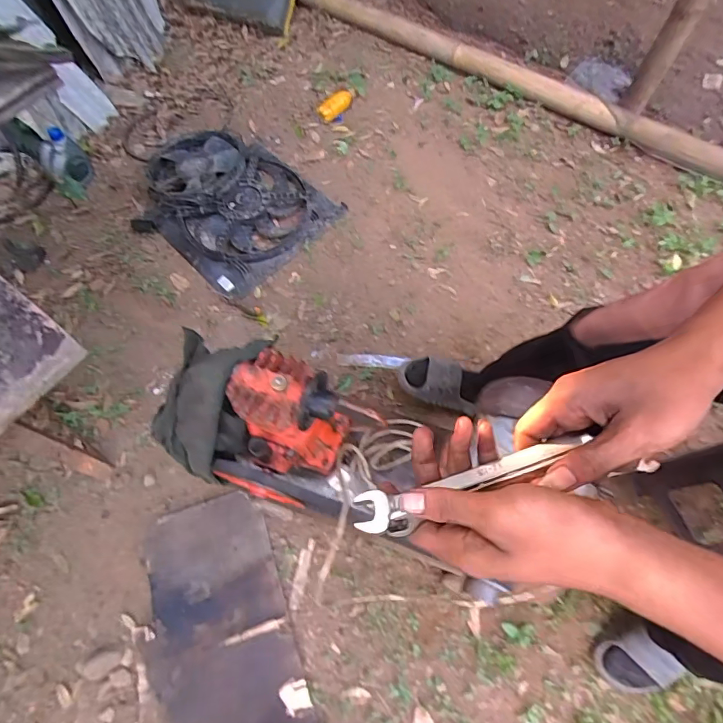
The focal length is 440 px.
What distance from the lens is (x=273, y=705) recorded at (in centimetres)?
83.4

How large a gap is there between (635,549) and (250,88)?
177.9cm

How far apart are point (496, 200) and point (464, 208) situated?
0.104 metres

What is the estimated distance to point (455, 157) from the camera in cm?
139.4

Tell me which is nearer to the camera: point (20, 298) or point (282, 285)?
point (20, 298)

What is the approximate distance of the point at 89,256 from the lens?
1239 millimetres

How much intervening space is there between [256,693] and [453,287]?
3.362 feet

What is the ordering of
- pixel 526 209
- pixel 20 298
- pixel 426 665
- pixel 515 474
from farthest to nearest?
pixel 526 209 > pixel 426 665 > pixel 20 298 > pixel 515 474

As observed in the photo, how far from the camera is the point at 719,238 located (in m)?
1.181

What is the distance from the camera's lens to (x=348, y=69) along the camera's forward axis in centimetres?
157.3

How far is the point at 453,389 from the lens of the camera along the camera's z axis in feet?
3.296

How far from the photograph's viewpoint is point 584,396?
0.286 meters

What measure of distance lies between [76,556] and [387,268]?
39.64 inches

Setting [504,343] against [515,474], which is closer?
[515,474]

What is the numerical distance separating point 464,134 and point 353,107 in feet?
1.269

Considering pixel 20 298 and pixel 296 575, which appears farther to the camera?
pixel 296 575

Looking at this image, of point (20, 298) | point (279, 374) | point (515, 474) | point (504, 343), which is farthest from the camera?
point (504, 343)

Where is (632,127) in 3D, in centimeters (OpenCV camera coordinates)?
(81.0, -69.8, 132.5)

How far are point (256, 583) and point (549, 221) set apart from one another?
121.8 cm

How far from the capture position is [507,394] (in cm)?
58.5

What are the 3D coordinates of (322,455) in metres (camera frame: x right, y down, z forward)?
(-0.063, 0.154, 0.727)

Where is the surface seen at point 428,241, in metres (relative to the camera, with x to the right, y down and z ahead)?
(0.194, -0.350, 1.292)

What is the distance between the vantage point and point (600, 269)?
121.2cm
